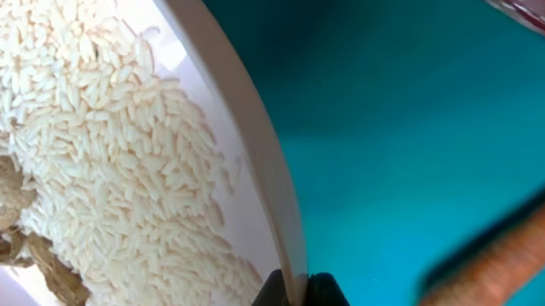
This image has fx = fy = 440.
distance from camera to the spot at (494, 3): 5.8 inches.
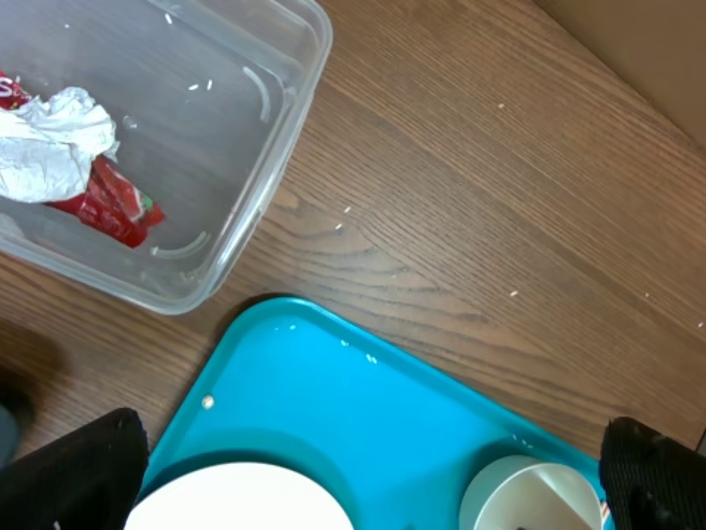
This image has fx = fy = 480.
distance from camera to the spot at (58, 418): 13.0 inches.
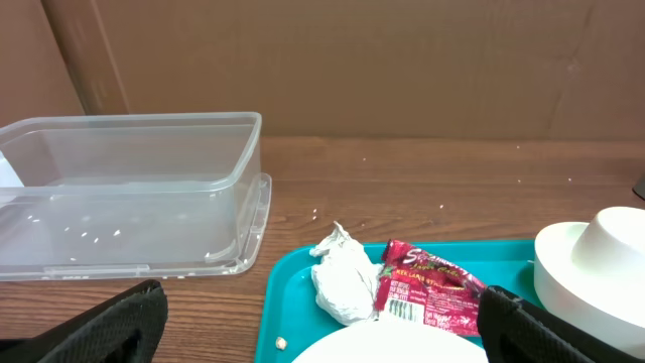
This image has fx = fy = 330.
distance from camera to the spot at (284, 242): 14.3 inches.
